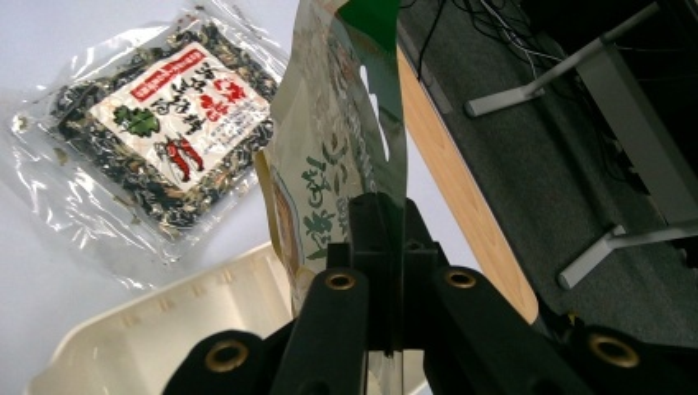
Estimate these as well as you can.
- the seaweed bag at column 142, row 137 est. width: 19 cm.
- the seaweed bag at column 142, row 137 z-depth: 30 cm.
